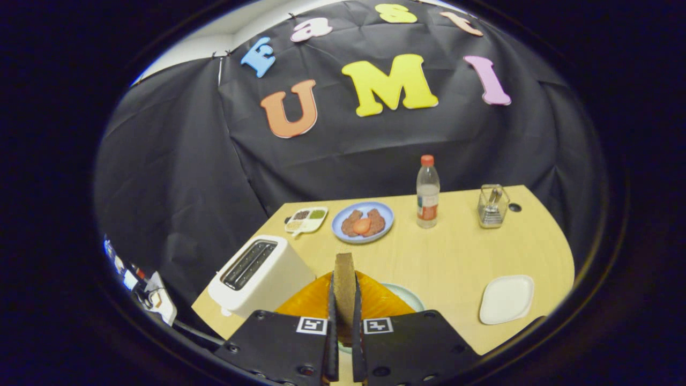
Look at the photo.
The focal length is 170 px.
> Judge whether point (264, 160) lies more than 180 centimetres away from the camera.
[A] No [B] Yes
[A]
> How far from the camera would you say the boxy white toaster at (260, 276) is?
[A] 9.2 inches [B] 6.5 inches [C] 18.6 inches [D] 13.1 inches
[A]
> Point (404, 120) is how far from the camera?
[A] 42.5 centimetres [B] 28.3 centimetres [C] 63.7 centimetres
[C]
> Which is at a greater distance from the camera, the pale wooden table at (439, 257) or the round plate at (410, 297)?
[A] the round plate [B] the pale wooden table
[B]
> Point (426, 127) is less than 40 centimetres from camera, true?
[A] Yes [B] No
[B]
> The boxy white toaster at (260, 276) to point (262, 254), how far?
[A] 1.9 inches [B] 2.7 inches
[B]
